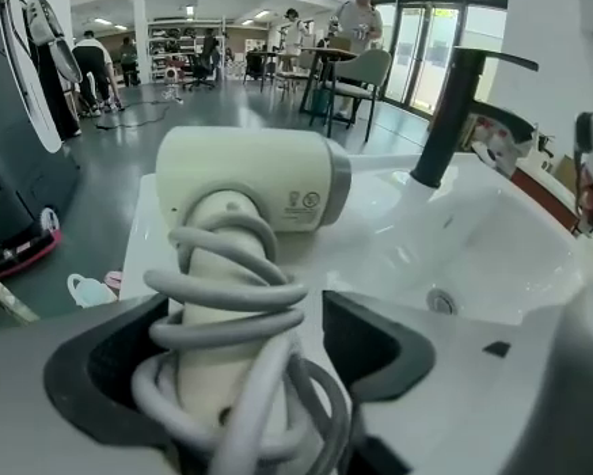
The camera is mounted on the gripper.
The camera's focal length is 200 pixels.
From the viewpoint of this photo, pixel <318, 360> is 11.4 cm away.
From the viewpoint of this photo, pixel <409, 162> is 29.3 cm away.
From the viewpoint of this photo, pixel <101, 109> is 146.2 cm away.
From the viewpoint of this photo, pixel <426, 190> is 25.8 cm away.
From the viewpoint of this photo, pixel <238, 82> is 380.0 cm away.
From the viewpoint of this photo, pixel <125, 212> is 67.3 cm away.
